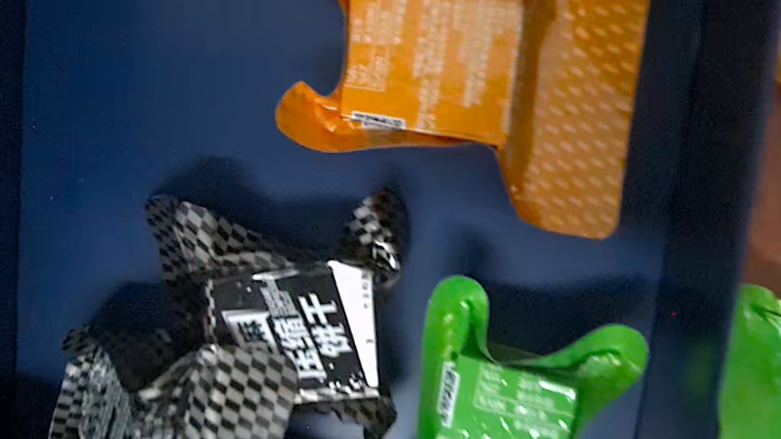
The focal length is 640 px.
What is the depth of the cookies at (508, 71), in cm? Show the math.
Physical size ≈ 7.0 cm
Edges: (345, 58), (637, 82)
Apparent size = sqrt((637 - 345)^2 + (82 - 58)^2) = 293 px
Distance = focal length * physical size / apparent size = 640 * 7.0 / 293 = 15.3 cm
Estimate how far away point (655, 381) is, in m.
0.16
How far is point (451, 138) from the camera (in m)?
0.16
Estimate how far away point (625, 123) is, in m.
0.15
